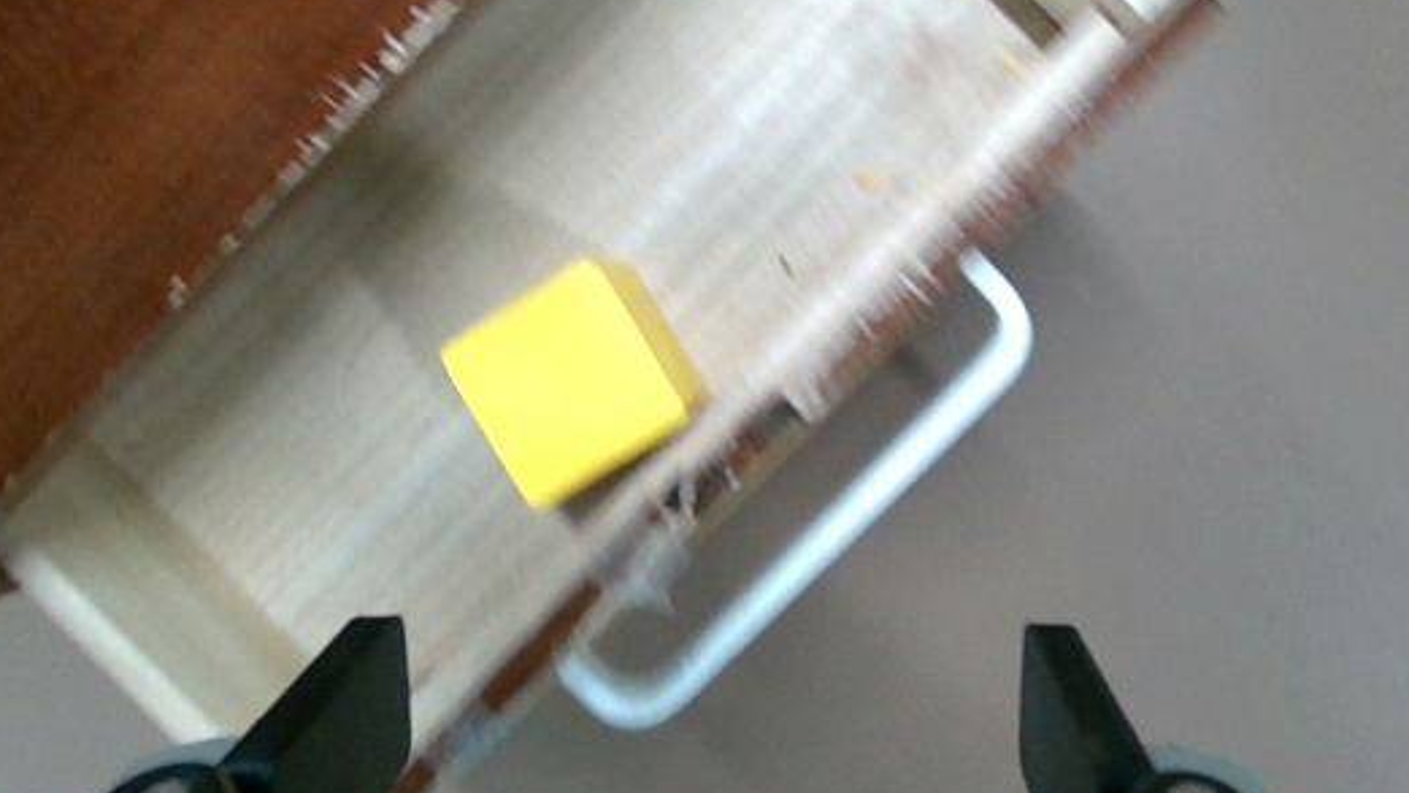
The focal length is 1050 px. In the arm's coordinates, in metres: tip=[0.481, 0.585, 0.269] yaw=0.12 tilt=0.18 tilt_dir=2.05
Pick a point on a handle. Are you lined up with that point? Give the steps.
Handle: pixel (628, 699)
Spot straight below the gripper: (805, 446)
Gap right in the picture: about -0.041 m
Gap up in the picture: about -0.049 m
Picture right, in the arm's axes = (cos(yaw), sin(yaw)) = (cos(0.12), sin(0.12)) = (0.993, 0.120)
Picture up, in the arm's axes = (-sin(yaw), cos(yaw)) = (-0.120, 0.993)
Move = gap right * picture right + gap up * picture up = -0.041 * (0.993, 0.120) + (-0.049) * (-0.120, 0.993) = (-0.035, -0.054) m
New position = tip + move = (0.481, 0.585) + (-0.035, -0.054) = (0.446, 0.531) m
Distance to move = sqrt((-0.035)^2 + (-0.054)^2) = 0.064 m
Lined up (within 0.02 m)? 0.064 >= 0.02, so no
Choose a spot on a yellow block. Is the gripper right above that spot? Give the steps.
Yellow block: pixel (574, 374)
Spot straight below the gripper: (805, 446)
Gap right in the picture: about -0.052 m
Gap up in the picture: about 0.039 m
Picture right, in the arm's axes = (cos(yaw), sin(yaw)) = (cos(0.12), sin(0.12)) = (0.993, 0.120)
Picture up, in the arm's axes = (-sin(yaw), cos(yaw)) = (-0.120, 0.993)
Move = gap right * picture right + gap up * picture up = -0.052 * (0.993, 0.120) + 0.039 * (-0.120, 0.993) = (-0.056, 0.032) m
New position = tip + move = (0.481, 0.585) + (-0.056, 0.032) = (0.425, 0.617) m
Distance to move = sqrt((-0.056)^2 + 0.032^2) = 0.064 m
Lined up (within 0.02 m)? 0.064 >= 0.02, so no
